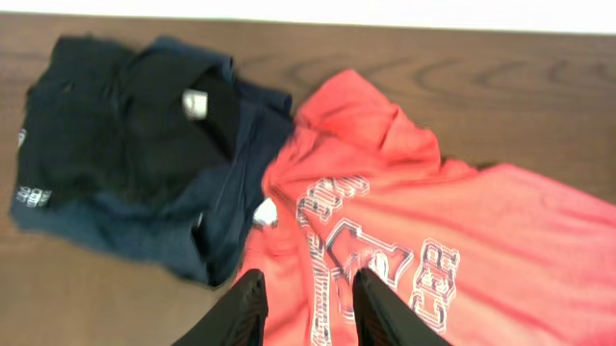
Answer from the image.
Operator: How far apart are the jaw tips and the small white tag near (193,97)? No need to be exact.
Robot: 12 inches
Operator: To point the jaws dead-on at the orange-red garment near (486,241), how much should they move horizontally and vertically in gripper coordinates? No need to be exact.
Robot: right 10 inches and down 8 inches
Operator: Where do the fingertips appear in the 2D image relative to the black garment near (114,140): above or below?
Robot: below
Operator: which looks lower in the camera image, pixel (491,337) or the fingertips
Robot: pixel (491,337)
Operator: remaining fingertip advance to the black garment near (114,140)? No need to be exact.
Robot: 8 inches
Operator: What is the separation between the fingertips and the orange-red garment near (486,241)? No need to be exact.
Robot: 17 inches
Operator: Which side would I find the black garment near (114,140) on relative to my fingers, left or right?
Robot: left
